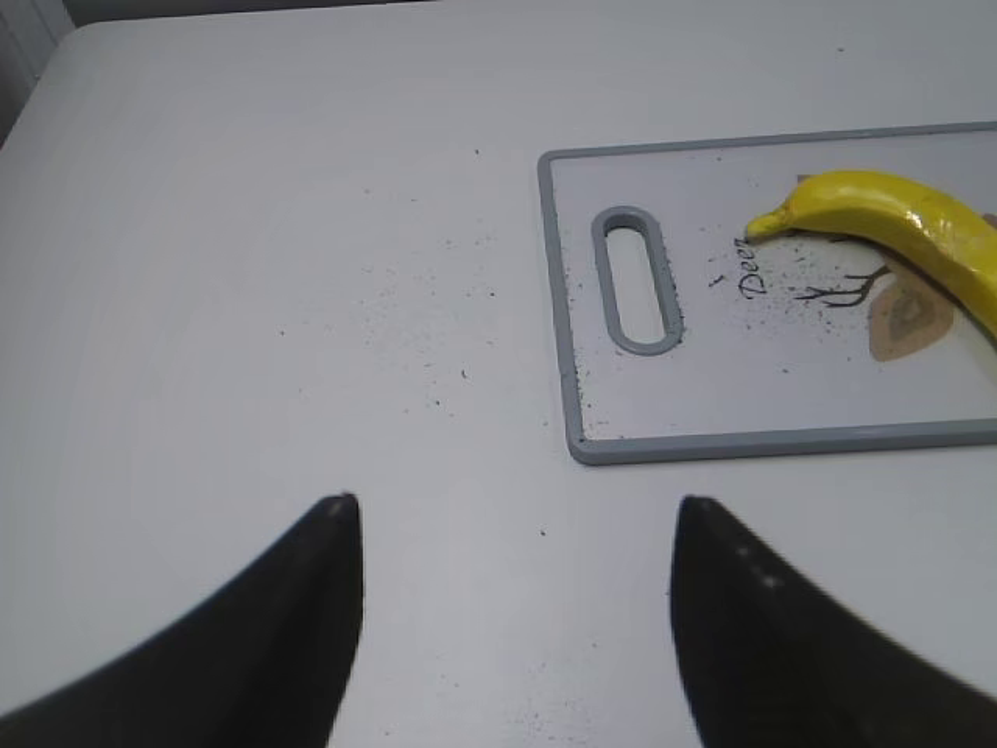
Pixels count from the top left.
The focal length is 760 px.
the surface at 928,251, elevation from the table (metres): 0.03
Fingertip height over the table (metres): 0.22
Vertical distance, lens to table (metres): 0.33
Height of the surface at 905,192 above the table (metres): 0.04
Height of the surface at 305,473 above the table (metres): 0.00
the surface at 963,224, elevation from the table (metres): 0.04
